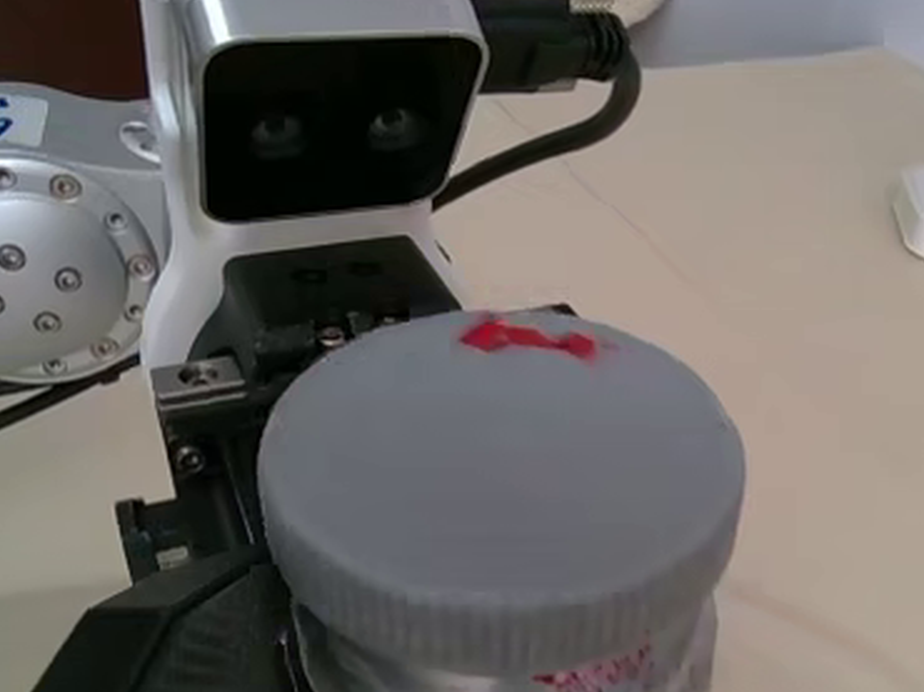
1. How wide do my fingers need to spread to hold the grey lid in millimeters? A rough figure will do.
47
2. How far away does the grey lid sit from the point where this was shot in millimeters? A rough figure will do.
94
